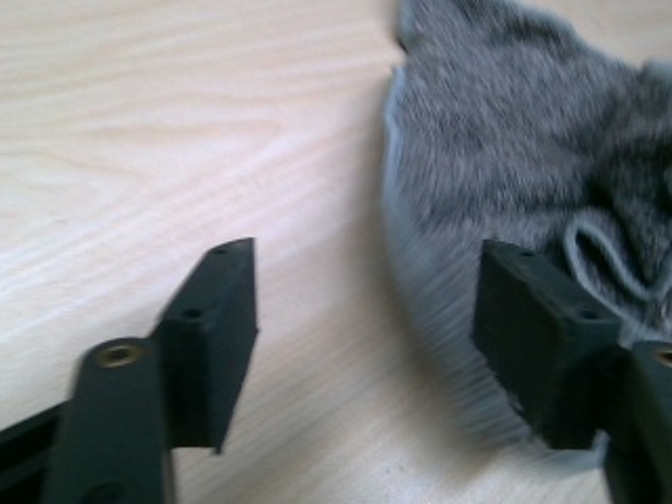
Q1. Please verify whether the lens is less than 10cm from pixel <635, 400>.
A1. Yes.

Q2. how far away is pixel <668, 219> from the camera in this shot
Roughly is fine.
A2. 17cm.

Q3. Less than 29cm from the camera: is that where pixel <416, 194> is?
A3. Yes.

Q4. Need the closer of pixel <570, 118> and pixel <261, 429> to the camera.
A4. Pixel <261, 429>.

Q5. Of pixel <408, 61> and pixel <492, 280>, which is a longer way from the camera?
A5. Pixel <408, 61>.

